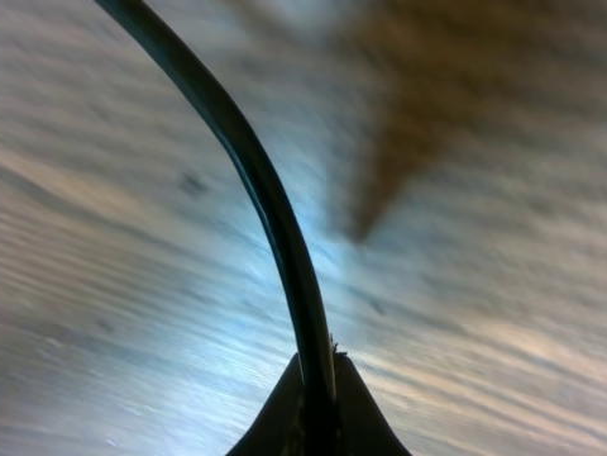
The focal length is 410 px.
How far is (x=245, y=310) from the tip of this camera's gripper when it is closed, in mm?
43

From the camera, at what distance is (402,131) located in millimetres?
87

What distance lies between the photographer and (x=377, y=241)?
0.346 ft

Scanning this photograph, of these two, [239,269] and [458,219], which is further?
[239,269]

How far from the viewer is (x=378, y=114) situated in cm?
8.6

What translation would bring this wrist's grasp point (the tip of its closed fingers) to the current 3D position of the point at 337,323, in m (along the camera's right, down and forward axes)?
(0.006, -0.004, 0.032)

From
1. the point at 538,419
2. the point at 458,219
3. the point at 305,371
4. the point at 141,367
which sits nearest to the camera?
the point at 305,371

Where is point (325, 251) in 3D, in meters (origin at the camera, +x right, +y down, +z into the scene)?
(0.006, 0.006, 0.111)

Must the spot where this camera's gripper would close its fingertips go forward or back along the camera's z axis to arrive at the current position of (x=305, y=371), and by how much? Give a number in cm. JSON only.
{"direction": "back", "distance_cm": 2.1}

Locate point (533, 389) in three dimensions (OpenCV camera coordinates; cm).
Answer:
(7.6, 5.3, 13.1)

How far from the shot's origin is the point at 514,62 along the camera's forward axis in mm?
75

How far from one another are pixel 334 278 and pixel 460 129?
0.053 m

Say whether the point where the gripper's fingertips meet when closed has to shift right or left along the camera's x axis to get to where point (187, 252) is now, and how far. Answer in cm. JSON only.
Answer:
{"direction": "left", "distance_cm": 3.8}

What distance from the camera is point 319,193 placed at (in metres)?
0.100

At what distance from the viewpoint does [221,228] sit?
11.2 centimetres

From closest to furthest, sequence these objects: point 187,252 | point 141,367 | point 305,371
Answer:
point 305,371 < point 187,252 < point 141,367

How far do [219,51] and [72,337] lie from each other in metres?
0.125

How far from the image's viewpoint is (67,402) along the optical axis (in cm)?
18.9

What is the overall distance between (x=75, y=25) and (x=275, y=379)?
0.122 metres

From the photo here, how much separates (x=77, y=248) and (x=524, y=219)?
0.407 ft

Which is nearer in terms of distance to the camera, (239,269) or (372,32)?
(372,32)

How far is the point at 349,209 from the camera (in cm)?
10.1

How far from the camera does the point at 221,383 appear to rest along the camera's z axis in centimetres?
15.8

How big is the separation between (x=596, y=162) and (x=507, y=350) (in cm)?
6.4

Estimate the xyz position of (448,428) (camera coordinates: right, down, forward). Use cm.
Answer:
(5.5, 7.7, 15.3)

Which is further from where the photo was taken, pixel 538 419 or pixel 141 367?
pixel 141 367

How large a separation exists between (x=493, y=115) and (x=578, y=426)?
0.125 m
